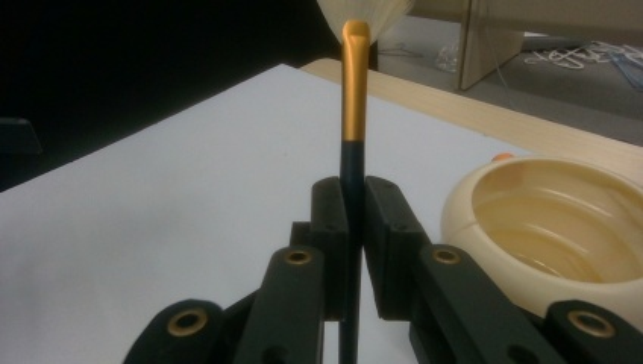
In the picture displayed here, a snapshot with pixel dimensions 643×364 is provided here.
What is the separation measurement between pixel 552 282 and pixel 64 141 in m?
0.852

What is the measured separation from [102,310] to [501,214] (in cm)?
31.6

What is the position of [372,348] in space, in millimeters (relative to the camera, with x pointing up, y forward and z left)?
(-111, 219, -34)

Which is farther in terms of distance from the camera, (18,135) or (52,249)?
(52,249)

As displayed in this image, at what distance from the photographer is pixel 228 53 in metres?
0.895

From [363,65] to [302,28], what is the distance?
1.085m

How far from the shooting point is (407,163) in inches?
13.78

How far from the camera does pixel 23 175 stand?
0.496 m

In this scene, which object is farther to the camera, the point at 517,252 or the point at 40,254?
the point at 40,254

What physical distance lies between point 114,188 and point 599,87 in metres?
1.999

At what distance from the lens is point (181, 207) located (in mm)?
354

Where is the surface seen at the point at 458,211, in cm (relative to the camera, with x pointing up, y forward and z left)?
(-1.5, 16.9, -7.1)

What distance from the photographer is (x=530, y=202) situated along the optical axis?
0.672ft

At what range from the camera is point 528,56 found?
1.857 meters

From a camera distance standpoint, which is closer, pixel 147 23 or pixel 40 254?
pixel 40 254

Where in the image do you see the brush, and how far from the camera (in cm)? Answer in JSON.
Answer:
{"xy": [352, 114], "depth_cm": 8.4}

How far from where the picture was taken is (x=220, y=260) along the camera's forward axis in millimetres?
292

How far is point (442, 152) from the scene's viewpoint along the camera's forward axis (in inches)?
13.91
